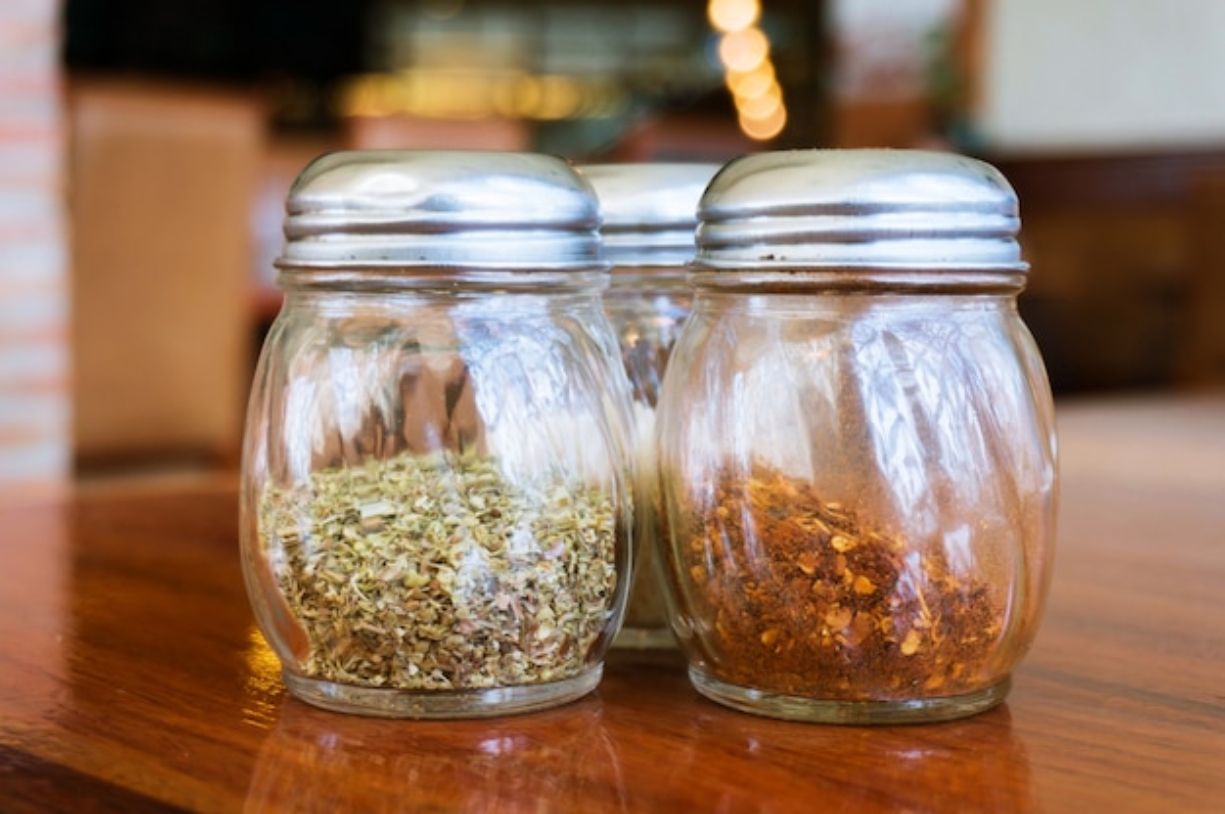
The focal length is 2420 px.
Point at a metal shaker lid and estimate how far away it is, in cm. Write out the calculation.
Location: (860, 212)
Opposite edges: (699, 212), (1016, 212)
Size in pixels = 1016 - 699 = 317 px
Physical size ≈ 6.1 cm
Depth = focal length · physical size / size in pixels = 2420 · 6.1 / 317 = 46.6 cm
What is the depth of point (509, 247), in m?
0.477
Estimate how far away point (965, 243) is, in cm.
47.2
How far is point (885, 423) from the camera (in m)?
0.472
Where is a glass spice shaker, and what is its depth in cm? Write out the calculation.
Location: (858, 441)
Opposite edges: (858, 151), (858, 723)
Size in pixels = 723 - 151 = 572 px
Physical size ≈ 11.2 cm
Depth = focal length · physical size / size in pixels = 2420 · 11.2 / 572 = 47.4 cm
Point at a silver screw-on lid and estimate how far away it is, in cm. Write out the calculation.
Location: (443, 210)
Opposite edges: (286, 210), (595, 214)
Size in pixels = √((595 - 286)² + (214 - 210)²) = 309 px
Physical size ≈ 6.1 cm
Depth = focal length · physical size / size in pixels = 2420 · 6.1 / 309 = 47.8 cm
